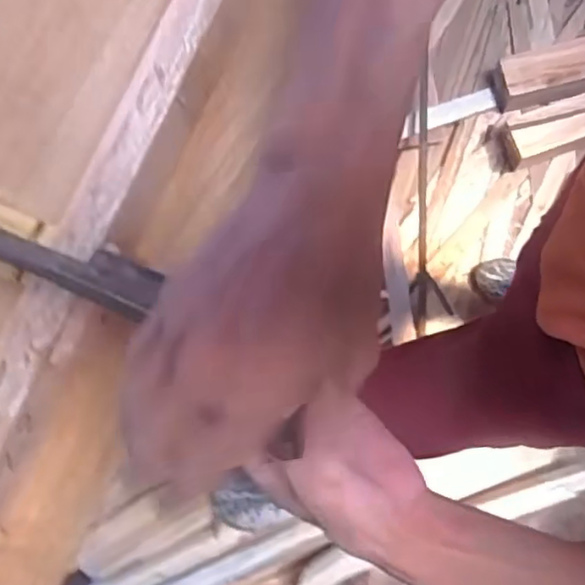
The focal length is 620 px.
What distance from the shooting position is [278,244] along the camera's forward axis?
0.811 ft

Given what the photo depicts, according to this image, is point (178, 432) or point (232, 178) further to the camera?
point (232, 178)

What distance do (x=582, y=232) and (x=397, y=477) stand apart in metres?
0.273

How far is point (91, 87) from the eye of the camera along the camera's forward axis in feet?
1.668

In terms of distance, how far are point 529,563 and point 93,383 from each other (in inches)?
12.15

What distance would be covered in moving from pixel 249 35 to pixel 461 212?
1.108m

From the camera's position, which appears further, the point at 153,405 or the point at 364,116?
the point at 153,405

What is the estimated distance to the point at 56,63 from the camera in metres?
0.518

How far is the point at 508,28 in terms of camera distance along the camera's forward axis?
5.102 ft

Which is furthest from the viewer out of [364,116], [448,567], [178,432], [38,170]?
[38,170]

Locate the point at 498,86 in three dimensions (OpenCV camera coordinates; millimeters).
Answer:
(531, -533, 1520)

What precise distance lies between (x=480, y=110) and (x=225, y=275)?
1.388m

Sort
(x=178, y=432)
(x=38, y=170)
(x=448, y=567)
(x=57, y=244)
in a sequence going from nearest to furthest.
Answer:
(x=178, y=432)
(x=448, y=567)
(x=57, y=244)
(x=38, y=170)

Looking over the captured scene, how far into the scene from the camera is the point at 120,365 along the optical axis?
47.2 cm

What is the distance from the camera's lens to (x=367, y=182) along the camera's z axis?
9.73 inches

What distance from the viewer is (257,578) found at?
4.310 feet

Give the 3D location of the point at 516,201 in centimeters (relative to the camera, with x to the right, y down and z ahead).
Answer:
(55.6, -22.5, 148.1)

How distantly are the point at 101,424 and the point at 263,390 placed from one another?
0.818ft

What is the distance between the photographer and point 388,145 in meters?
0.243

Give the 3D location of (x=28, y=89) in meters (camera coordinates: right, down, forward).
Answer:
(-0.209, -0.164, 0.519)

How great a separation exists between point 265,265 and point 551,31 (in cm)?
160.7

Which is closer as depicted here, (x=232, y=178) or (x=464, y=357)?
(x=232, y=178)

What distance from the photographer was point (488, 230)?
1.477 meters
